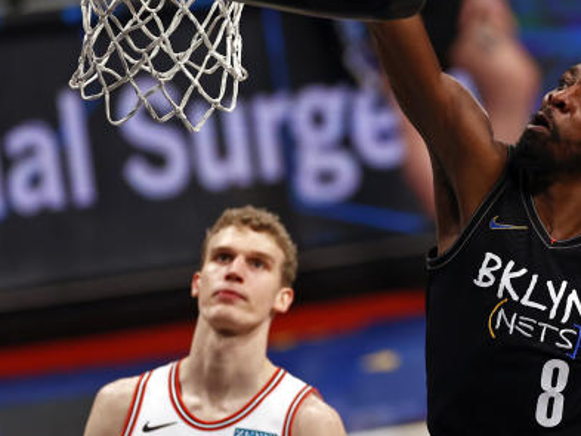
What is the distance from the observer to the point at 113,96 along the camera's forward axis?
20.6m

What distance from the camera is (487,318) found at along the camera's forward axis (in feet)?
32.5

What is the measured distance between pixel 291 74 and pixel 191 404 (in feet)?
35.5

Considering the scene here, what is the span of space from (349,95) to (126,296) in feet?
5.46

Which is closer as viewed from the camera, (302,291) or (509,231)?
(509,231)

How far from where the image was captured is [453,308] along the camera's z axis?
998cm

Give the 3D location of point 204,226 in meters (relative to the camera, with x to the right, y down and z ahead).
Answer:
(-0.43, 0.04, 21.21)

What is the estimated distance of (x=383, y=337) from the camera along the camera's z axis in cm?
2077

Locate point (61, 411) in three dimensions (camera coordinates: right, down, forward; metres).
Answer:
(-1.02, 0.86, 18.85)

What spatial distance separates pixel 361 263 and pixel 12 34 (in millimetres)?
2671

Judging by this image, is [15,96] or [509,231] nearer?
[509,231]

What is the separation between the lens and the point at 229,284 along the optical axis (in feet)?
35.1

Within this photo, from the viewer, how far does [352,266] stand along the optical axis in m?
22.1

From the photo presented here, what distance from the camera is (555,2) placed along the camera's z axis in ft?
74.1

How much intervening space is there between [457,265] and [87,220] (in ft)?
36.1

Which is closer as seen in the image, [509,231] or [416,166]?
[509,231]

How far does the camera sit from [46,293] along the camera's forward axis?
68.4 feet

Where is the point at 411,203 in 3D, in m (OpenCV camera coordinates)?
(0.64, -0.08, 22.24)

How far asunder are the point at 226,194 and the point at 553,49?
2.28 metres

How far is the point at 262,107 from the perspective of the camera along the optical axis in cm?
2145

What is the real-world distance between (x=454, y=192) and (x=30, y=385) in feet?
31.8
